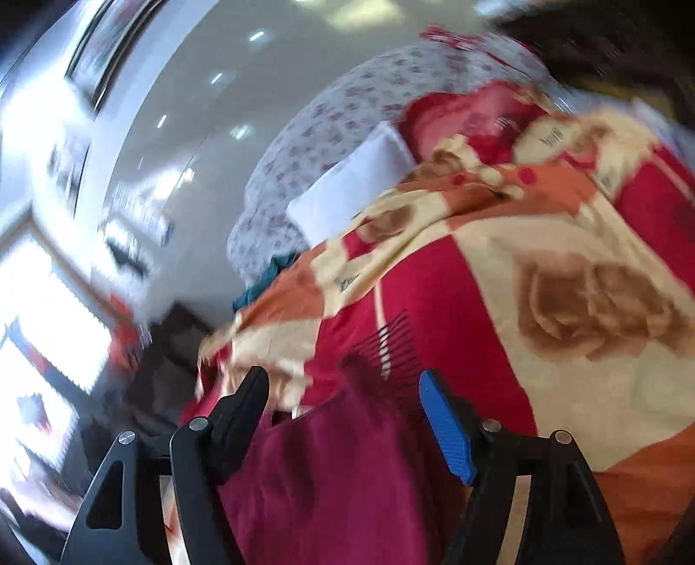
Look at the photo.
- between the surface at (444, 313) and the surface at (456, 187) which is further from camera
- the surface at (456, 187)
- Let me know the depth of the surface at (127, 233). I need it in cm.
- roughly 132.2 cm
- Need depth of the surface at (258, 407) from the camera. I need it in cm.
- roughly 9.6 cm
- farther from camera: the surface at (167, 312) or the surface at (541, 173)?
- the surface at (167, 312)
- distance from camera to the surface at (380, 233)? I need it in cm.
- roughly 39.3 cm
